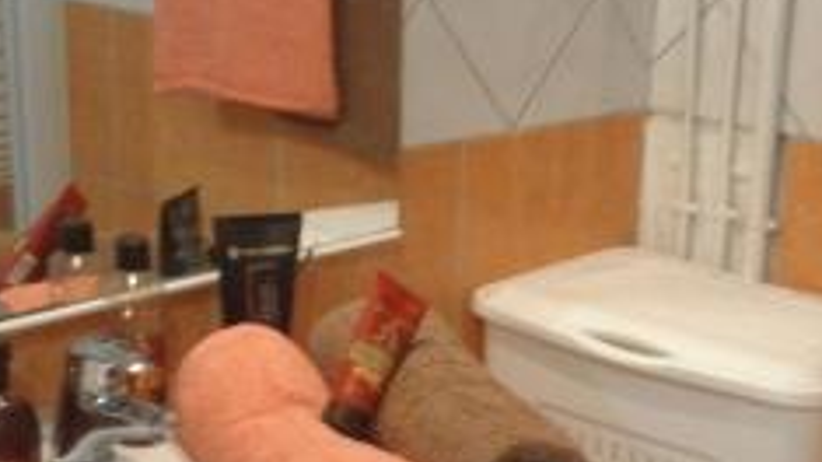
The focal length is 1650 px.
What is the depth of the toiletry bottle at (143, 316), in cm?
133.5
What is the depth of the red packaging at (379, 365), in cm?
126.2
